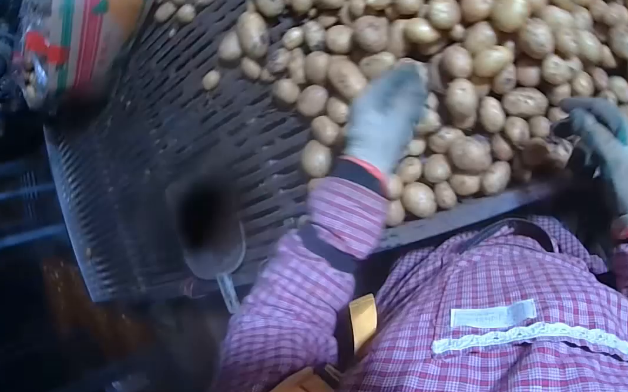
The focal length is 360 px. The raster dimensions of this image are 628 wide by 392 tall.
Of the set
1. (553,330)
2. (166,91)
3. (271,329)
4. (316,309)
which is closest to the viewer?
(553,330)

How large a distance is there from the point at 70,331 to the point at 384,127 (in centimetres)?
250.8

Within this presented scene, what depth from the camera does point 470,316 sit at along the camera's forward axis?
24.2 cm

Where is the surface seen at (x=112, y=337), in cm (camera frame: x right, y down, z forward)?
(-127.0, 93.6, 192.9)

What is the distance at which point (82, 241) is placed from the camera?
1.158 m

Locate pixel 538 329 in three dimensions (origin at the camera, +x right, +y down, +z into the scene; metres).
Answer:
(0.149, 0.089, 0.194)

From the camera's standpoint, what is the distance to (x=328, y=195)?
39.3 cm

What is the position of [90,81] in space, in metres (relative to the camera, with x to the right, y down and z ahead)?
(-0.548, -0.278, 0.731)

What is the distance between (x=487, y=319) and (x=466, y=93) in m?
0.309

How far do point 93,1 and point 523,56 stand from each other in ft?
2.673

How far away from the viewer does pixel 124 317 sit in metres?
1.858

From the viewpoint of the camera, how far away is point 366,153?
0.395 m

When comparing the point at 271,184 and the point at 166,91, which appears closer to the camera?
the point at 271,184

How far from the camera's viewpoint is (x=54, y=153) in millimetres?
1140

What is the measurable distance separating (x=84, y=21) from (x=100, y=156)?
1.702 feet

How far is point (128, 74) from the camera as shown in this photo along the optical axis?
866 mm

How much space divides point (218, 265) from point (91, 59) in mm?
563

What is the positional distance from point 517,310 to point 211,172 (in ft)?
2.269

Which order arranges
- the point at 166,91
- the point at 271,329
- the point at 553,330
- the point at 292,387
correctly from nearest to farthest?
the point at 553,330
the point at 292,387
the point at 271,329
the point at 166,91

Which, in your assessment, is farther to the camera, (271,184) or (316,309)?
(271,184)

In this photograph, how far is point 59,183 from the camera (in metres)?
1.147

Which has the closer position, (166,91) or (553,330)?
(553,330)

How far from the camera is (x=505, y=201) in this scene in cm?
46.5
